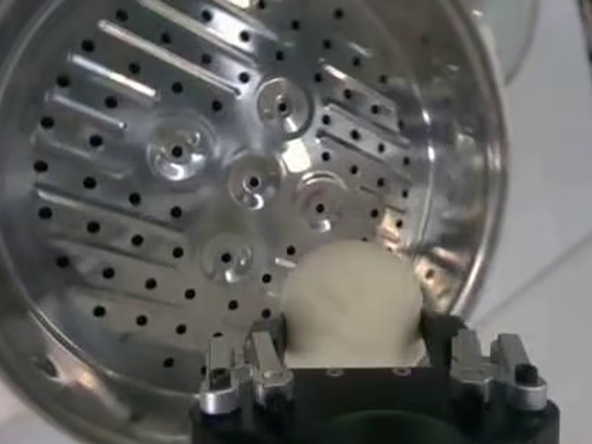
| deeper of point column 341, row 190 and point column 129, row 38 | point column 341, row 190 |
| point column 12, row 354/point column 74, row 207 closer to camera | point column 12, row 354 |
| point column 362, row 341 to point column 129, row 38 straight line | 21cm |
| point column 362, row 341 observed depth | 22cm |
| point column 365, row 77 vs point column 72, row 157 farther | point column 365, row 77 |
